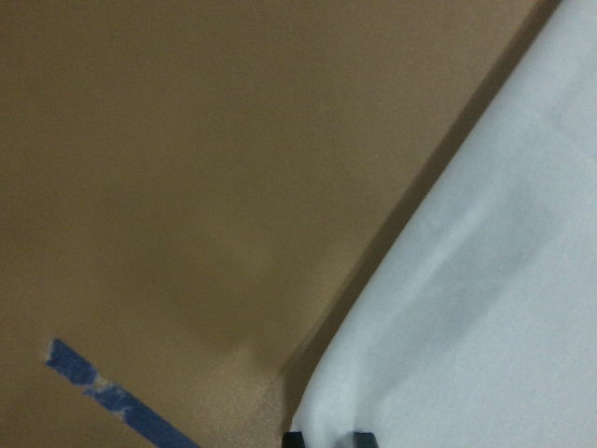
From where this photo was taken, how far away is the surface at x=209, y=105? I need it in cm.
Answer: 14.0
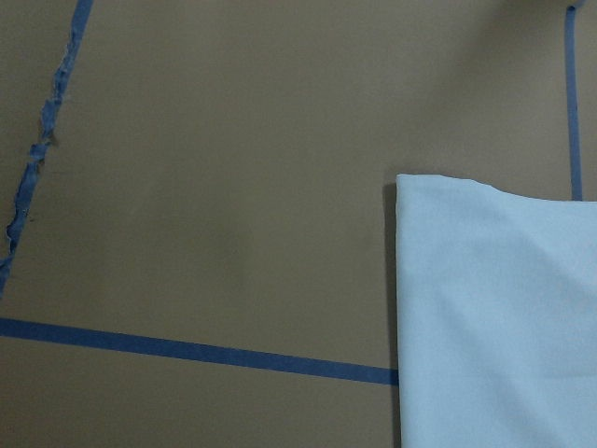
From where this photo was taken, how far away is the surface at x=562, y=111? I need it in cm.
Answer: 36.9
